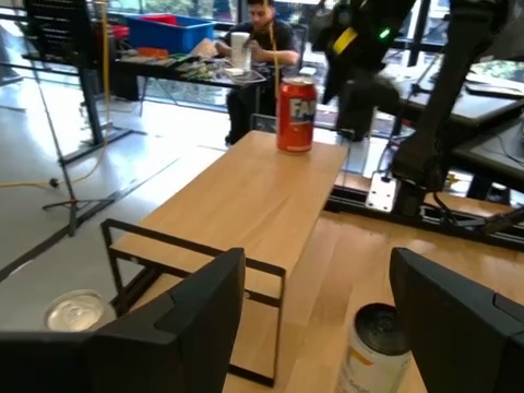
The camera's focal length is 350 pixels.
Estimate how far from the lens the red can is.
566 millimetres
Jaw opening for the red can?
63 millimetres
What is the maximum extent of the red can?
122 millimetres
